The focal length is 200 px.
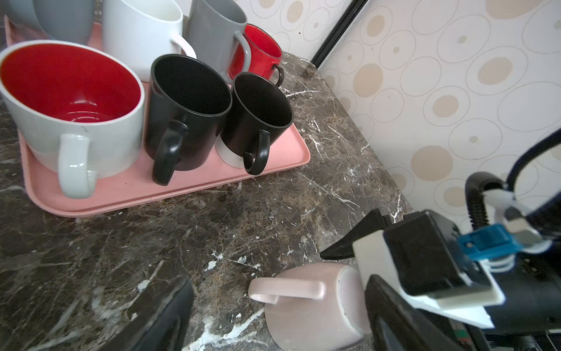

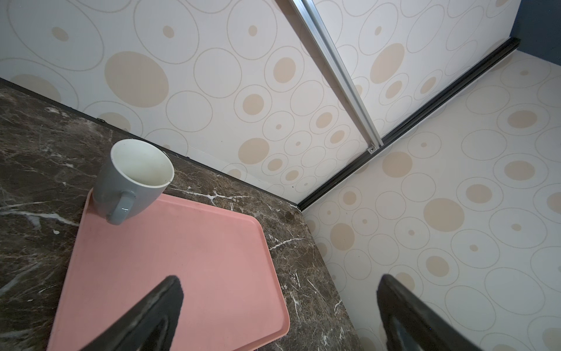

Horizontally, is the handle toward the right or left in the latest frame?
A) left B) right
A) left

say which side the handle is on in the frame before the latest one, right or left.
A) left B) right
A) left

